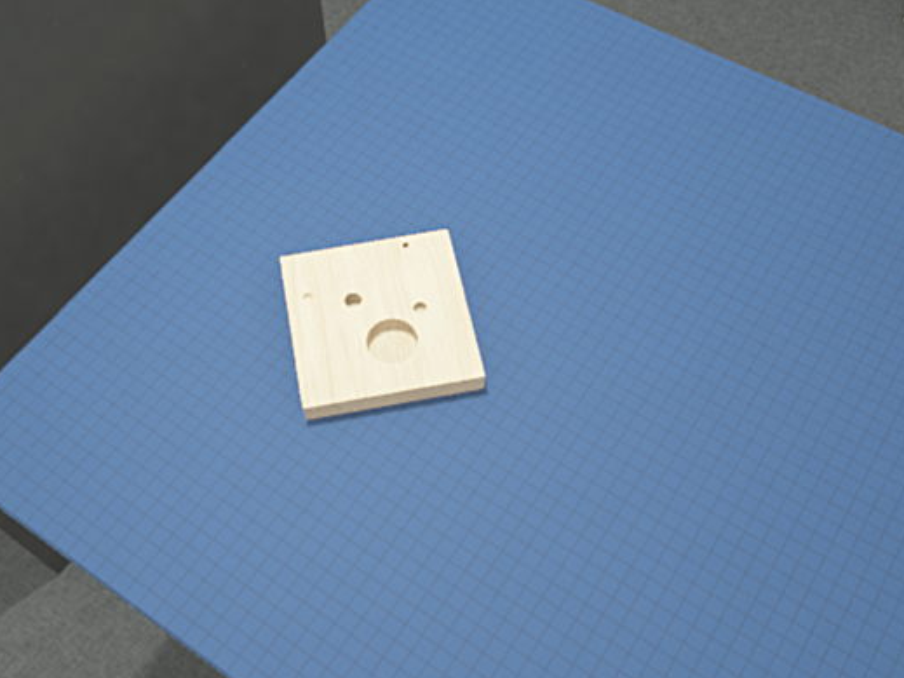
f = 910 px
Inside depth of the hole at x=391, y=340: 1.7 centimetres
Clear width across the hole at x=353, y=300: 1.8 centimetres
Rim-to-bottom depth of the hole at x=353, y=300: 1.5 centimetres
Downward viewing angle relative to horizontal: 59°
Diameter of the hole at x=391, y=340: 5.1 centimetres
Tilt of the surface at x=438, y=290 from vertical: 90°
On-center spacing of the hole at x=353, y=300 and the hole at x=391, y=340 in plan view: 6.2 centimetres
